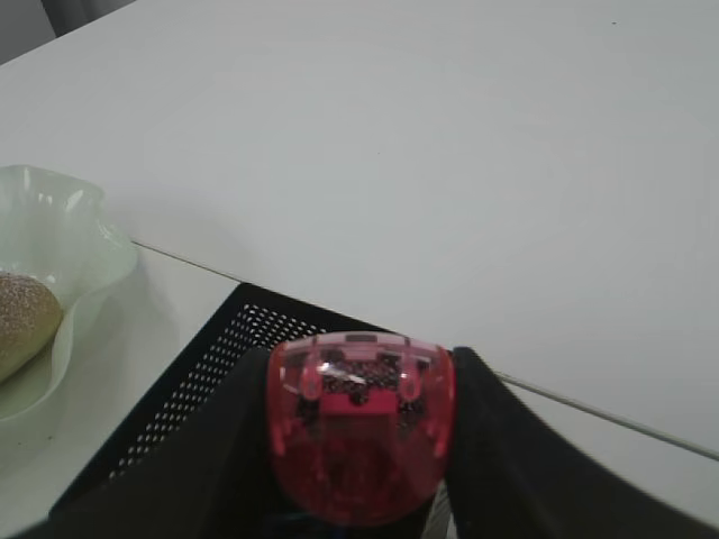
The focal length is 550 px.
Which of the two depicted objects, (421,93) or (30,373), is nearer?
(30,373)

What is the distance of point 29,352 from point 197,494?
0.808 ft

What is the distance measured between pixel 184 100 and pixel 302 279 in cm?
27.0

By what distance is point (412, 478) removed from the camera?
0.097 m

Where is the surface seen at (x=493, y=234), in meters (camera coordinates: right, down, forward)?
(0.080, -0.008, 0.334)

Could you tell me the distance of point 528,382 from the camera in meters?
0.255

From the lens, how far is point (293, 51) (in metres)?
0.568

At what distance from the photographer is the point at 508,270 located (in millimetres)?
310

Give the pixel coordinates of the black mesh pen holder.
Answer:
(192, 393)

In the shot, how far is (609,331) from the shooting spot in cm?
27.3

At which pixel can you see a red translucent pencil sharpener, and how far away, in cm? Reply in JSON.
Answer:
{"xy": [360, 431], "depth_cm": 9.7}

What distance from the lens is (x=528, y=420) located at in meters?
0.087

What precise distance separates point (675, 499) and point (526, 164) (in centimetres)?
23.2

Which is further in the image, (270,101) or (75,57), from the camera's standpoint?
(75,57)

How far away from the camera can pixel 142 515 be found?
0.064 metres

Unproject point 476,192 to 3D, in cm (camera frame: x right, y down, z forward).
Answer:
(7.7, -3.7, 36.7)

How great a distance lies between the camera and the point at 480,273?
1.017ft

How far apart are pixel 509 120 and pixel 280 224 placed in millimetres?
201

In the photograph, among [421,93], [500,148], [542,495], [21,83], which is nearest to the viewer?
[542,495]
